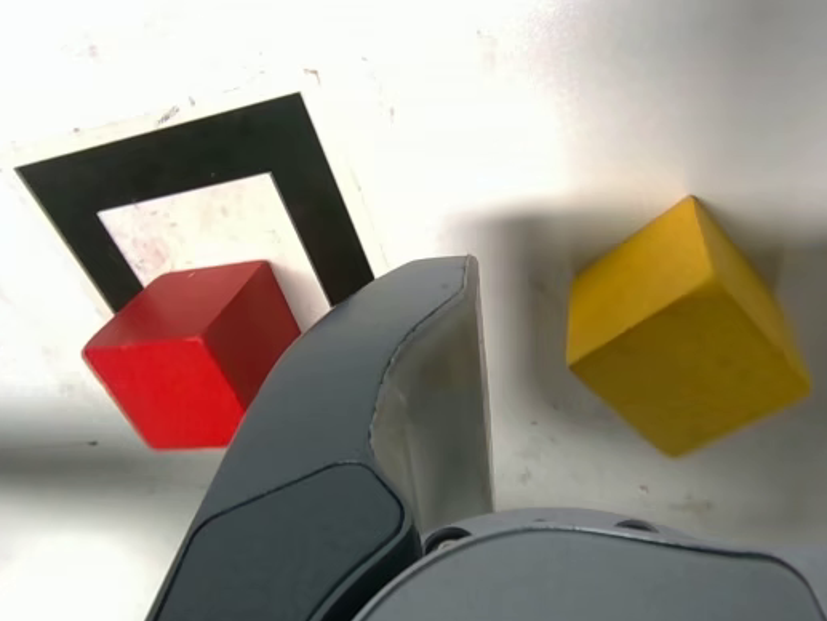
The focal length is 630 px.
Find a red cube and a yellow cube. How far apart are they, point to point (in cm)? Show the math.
Red cube: pixel (186, 346), depth ≈ 16.1 cm
Yellow cube: pixel (685, 328), depth ≈ 13.6 cm
Offset in the image plane ≈ 12.1 cm
Depth offset = 16.1 - 13.6 = 2.5 cm
Distance = sqrt(offset in the image plane^2 + depth offset^2) = sqrt(12.1^2 + 2.5^2) = 12.4 cm
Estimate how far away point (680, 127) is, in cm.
15.0
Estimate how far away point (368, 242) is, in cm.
18.2
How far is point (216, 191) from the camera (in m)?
0.180
